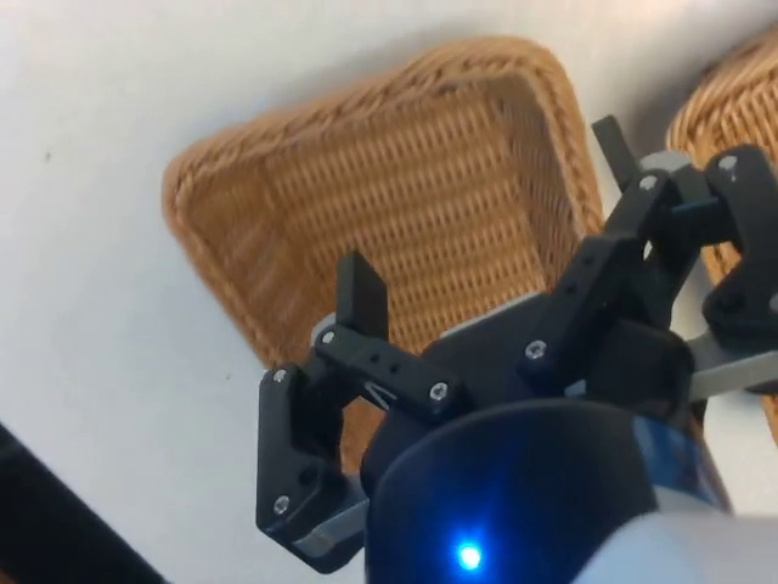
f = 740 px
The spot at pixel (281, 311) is 43 mm above the tabletop.
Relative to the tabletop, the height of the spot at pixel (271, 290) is 40 mm.
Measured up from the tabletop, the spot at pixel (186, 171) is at 64 mm.
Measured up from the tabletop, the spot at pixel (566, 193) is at 61 mm.
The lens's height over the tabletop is 361 mm.
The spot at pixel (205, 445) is 0 mm above the tabletop.
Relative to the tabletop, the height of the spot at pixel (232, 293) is 62 mm.
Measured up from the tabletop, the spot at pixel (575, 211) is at 63 mm.
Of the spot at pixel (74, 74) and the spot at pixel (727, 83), the spot at pixel (74, 74) is lower.
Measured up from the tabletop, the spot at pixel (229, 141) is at 62 mm.
